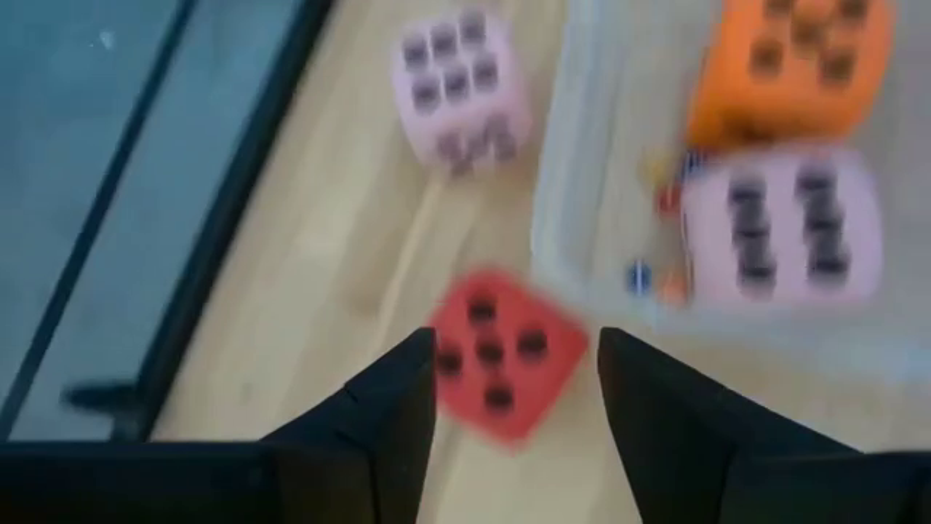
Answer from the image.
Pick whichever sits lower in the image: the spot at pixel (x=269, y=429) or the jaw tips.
In the image, the spot at pixel (x=269, y=429) appears lower than the jaw tips.
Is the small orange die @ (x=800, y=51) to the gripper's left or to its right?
Right, I think.
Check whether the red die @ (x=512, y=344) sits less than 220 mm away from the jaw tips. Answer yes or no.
yes
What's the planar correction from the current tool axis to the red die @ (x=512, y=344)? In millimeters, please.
To line the gripper up with the red die @ (x=512, y=344) in its own frame, it should move 12 mm to the right and 62 mm down.
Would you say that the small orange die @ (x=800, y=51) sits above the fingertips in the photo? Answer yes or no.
Yes.
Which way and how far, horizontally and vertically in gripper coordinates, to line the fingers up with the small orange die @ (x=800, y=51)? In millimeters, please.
It's 162 mm to the right and 79 mm up in the gripper's frame.
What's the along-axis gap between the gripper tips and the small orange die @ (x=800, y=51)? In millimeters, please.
About 171 mm, forward only.
